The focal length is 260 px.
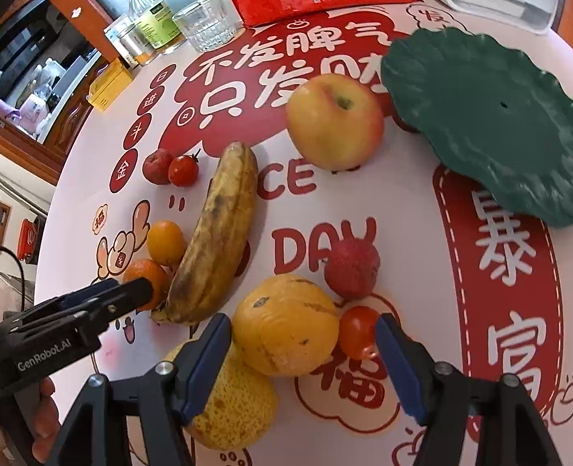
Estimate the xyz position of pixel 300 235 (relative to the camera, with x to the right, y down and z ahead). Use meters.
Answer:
(0.009, 0.002, 0.171)

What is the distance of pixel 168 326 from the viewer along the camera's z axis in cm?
17.9

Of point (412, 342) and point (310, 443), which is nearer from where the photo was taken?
point (412, 342)

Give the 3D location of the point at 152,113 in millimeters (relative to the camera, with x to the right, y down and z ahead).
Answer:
(-192, -172, 297)

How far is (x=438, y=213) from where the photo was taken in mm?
147

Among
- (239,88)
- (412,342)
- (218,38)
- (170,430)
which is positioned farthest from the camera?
(218,38)

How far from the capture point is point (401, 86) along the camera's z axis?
163 mm

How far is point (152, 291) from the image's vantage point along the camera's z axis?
0.15 meters

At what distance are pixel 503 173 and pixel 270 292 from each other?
17.6 centimetres

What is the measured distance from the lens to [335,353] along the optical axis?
0.14 meters

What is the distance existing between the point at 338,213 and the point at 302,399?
0.12 metres

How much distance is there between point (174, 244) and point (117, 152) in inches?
9.30

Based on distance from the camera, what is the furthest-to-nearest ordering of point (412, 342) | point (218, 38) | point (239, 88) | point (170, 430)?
point (218, 38) > point (239, 88) > point (412, 342) > point (170, 430)

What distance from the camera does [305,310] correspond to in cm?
10.6

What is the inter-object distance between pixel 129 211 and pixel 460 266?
0.30m

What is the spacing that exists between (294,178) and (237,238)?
6.3cm

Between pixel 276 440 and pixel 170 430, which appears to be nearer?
pixel 170 430

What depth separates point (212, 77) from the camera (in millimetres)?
278

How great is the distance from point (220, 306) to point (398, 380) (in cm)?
12.6

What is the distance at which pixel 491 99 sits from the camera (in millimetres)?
150

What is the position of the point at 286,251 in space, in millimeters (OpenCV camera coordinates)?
(0, 13, 170)

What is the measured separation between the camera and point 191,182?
21.2cm

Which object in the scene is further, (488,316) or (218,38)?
(218,38)
